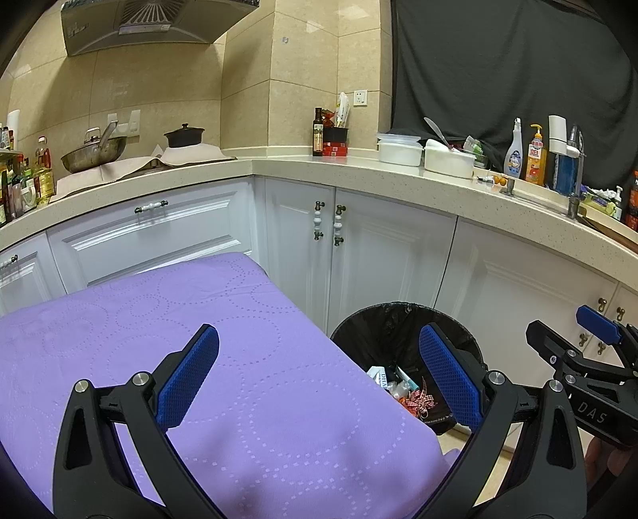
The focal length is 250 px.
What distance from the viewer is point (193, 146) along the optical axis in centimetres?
85.0

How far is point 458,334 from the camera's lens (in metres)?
0.41

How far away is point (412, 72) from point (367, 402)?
131.7 centimetres

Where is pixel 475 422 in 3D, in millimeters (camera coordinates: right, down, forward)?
(49, 51, 53)

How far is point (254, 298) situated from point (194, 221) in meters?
0.57

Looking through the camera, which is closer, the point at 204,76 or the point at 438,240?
the point at 438,240

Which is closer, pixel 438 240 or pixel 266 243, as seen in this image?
pixel 438 240

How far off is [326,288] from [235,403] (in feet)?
2.08

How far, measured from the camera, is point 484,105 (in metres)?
0.73

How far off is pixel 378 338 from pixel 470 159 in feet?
1.94

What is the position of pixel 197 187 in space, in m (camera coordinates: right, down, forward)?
(-0.424, -0.244, 0.749)

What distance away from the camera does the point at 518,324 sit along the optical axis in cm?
40.9

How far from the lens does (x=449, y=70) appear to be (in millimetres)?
771

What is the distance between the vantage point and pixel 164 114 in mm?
943

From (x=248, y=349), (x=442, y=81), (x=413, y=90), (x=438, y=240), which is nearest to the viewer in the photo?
(x=248, y=349)

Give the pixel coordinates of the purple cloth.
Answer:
(223, 359)

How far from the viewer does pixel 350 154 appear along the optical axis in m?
1.22

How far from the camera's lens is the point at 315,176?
67.6 centimetres
